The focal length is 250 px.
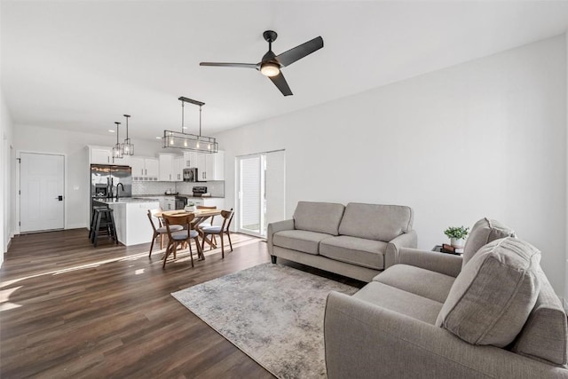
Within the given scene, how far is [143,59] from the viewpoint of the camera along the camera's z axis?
2.89 meters

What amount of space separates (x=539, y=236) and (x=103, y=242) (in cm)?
703

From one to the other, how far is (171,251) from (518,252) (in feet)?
14.2

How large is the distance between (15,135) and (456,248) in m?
9.10

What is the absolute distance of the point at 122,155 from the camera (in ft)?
16.9

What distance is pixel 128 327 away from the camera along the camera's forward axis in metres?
2.18

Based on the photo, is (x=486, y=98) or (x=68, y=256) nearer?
(x=486, y=98)

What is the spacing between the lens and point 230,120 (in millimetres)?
5566

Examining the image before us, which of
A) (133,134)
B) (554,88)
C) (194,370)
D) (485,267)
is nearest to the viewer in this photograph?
(485,267)

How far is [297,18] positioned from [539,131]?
9.07 feet

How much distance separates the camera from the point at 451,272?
81.7 inches

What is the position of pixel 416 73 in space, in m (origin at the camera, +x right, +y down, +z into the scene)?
(1.77, -1.55, 3.29)

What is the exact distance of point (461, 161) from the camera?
3064mm

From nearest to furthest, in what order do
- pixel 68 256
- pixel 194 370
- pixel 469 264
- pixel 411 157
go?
1. pixel 469 264
2. pixel 194 370
3. pixel 411 157
4. pixel 68 256

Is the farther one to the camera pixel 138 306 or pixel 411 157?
pixel 411 157

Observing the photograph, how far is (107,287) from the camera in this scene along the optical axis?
9.81 ft

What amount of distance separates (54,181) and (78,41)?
574cm

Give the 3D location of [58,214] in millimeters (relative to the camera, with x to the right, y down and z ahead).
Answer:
(-5998, 660, 6531)

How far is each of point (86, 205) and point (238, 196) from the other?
14.5ft

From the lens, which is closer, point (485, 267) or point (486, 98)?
point (485, 267)

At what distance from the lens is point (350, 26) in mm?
2285

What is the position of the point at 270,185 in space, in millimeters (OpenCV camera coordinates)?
(-312, -81, 5578)

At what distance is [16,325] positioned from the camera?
7.18 feet
